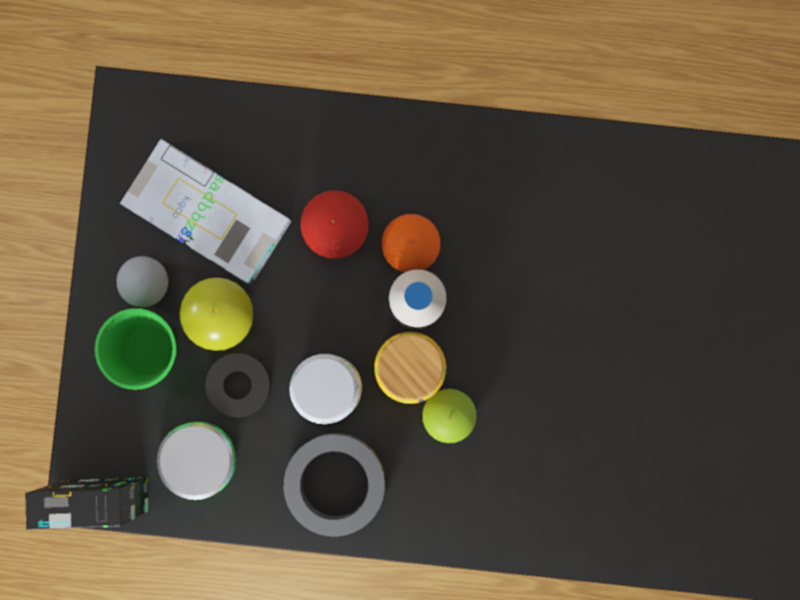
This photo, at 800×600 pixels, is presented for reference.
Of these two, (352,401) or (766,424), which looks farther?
(766,424)

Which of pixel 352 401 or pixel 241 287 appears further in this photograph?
pixel 241 287

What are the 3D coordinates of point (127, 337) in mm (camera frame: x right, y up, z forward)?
(-309, -42, 1839)

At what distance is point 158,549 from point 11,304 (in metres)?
0.456

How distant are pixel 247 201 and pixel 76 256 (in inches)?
8.24

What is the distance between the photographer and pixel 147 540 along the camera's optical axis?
2.578 metres

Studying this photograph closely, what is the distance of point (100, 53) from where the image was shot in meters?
2.612

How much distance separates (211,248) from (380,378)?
0.810ft

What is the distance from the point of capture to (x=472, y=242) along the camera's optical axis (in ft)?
6.071

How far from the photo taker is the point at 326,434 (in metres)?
1.837

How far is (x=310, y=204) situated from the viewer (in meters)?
1.800

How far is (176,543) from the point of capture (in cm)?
257.8

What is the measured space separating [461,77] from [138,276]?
0.965 m

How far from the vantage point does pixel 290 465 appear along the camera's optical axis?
1791 mm

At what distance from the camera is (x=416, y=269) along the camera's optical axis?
71.12 inches

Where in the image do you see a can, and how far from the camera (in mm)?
(196, 460), 1805 mm

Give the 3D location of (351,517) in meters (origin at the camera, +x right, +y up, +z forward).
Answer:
(-0.053, -0.240, 1.789)
